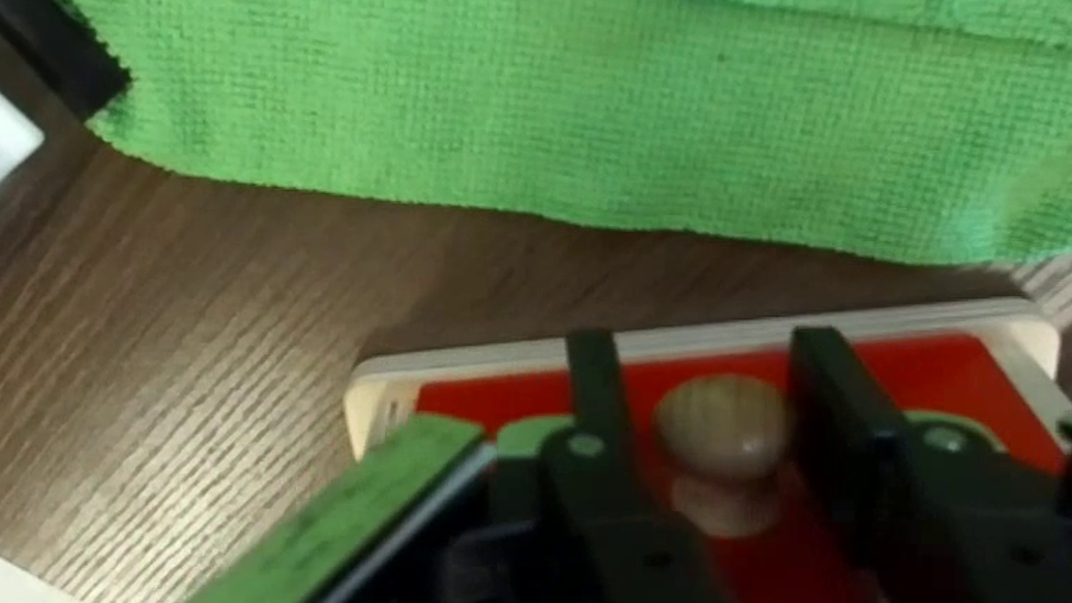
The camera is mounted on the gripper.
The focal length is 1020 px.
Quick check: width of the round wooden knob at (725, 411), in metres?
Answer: 0.018 m
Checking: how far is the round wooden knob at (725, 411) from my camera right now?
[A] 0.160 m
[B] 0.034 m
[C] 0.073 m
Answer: [A] 0.160 m
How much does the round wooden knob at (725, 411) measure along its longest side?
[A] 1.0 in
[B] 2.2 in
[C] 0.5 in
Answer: [A] 1.0 in
